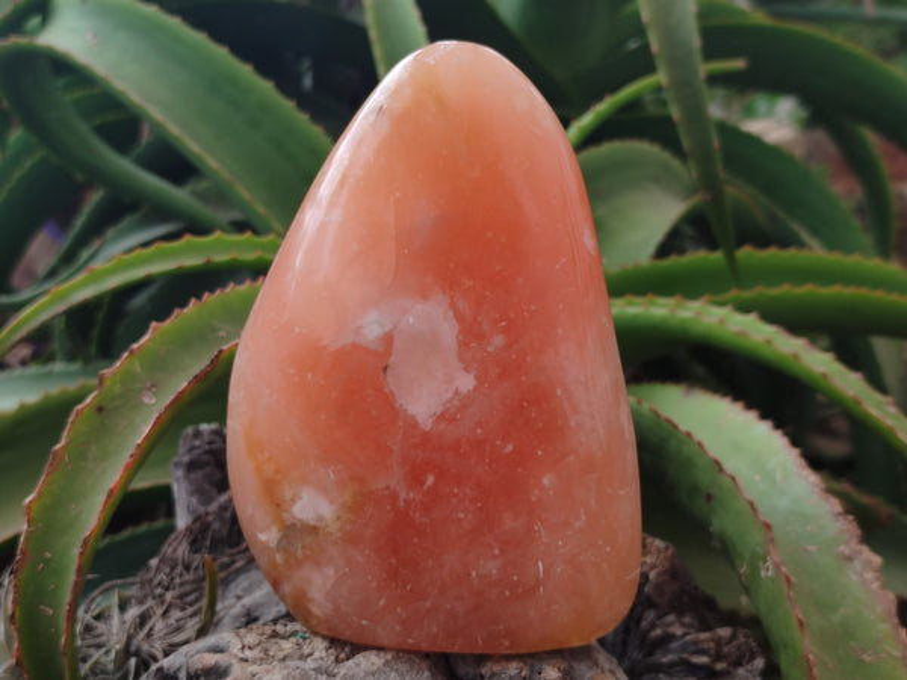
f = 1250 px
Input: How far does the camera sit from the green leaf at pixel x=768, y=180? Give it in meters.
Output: about 0.503 m
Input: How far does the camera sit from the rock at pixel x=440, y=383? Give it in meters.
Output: about 0.246 m
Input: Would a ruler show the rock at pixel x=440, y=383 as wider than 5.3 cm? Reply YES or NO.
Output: YES
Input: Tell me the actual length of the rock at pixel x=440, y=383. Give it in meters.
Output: about 0.122 m
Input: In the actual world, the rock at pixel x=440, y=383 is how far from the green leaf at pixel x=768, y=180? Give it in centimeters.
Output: about 29.6 cm
